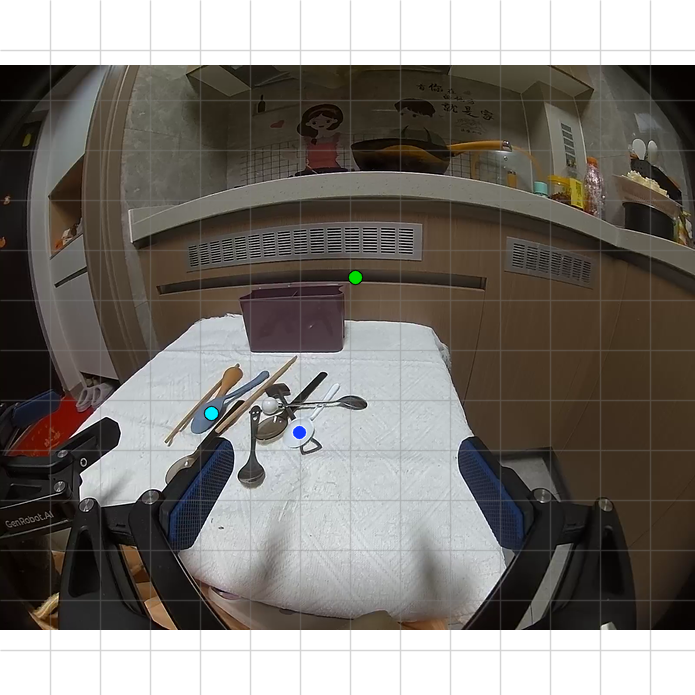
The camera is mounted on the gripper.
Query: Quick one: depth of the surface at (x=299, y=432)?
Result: about 30.1 centimetres
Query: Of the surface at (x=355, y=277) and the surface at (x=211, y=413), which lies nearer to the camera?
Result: the surface at (x=211, y=413)
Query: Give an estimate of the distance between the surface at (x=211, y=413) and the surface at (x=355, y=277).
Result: about 40.6 centimetres
